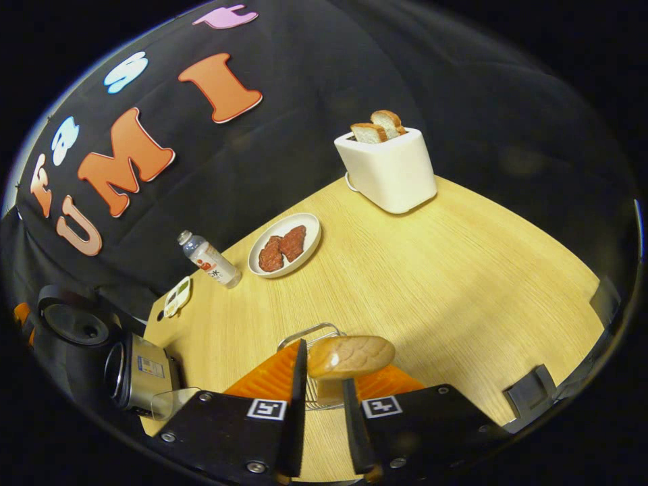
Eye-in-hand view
**Going by depth from the camera, is pixel column 448, row 143 the nearer one relative to pixel column 277, row 283?
Options: No | Yes**
No

**What is the depth value of pixel column 190, row 311?
Options: 52 cm | 250 cm | 148 cm | 87 cm**
52 cm

**is pixel column 244, row 266 closer than 120 cm to the camera
Options: No | Yes**
Yes

